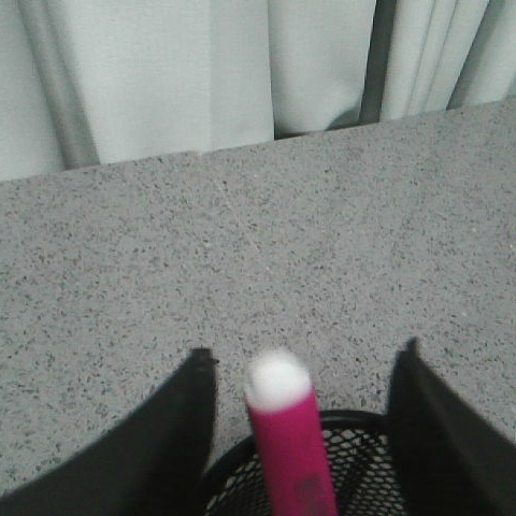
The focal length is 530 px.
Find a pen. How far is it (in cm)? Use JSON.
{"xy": [288, 435], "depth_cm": 11.3}
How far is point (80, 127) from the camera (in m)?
0.336
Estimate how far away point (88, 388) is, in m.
0.232
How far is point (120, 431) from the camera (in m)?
0.079
